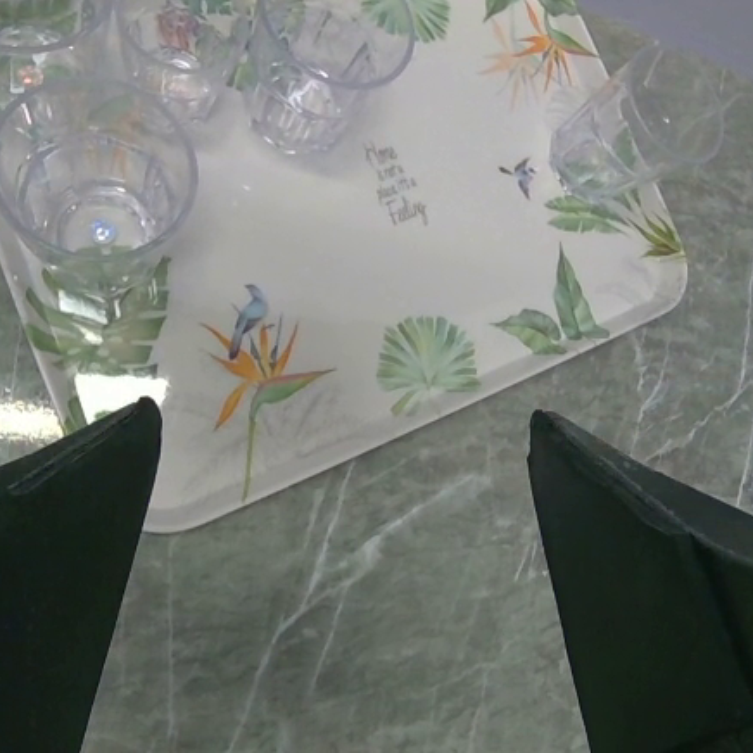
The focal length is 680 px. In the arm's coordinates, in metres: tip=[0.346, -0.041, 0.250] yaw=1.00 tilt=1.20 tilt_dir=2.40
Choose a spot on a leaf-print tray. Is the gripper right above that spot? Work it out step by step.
Leaf-print tray: pixel (354, 294)
Going straight down, the gripper lands at: (187, 490)
Gap right in the image ≈ 0.090 m
Gap up in the image ≈ 0.119 m
Image right, in the arm's axes = (cos(yaw), sin(yaw)) = (cos(1.00), sin(1.00)) = (0.540, 0.841)
Image up, in the arm's axes = (-sin(yaw), cos(yaw)) = (-0.841, 0.540)
Move = gap right × image right + gap up × image up = 0.090 × (0.540, 0.841) + 0.119 × (-0.841, 0.540) = (-0.051, 0.140) m
Goal = tip + move = (0.346, -0.041) + (-0.051, 0.140) = (0.295, 0.099) m
Length of the move = √((-0.051)² + 0.140²) = 0.149 m
Lined up (within 0.02 m)? 0.149 ≥ 0.02, so no
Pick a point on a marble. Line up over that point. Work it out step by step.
Marble: pixel (368, 610)
Going straight down, the gripper lands at: (187, 490)
Gap right in the image ≈ 0.107 m
Gap up in the image ≈ -0.062 m
Image right, in the arm's axes = (cos(yaw), sin(yaw)) = (cos(1.00), sin(1.00)) = (0.540, 0.841)
Image up, in the arm's axes = (-sin(yaw), cos(yaw)) = (-0.841, 0.540)
Move = gap right × image right + gap up × image up = 0.107 × (0.540, 0.841) + (-0.062) × (-0.841, 0.540) = (0.110, 0.057) m
Goal = tip + move = (0.346, -0.041) + (0.110, 0.057) = (0.456, 0.016) m
Length of the move = √(0.110² + 0.057²) = 0.124 m
Lined up before moving (within 0.02 m)? 0.124 ≥ 0.02, so no
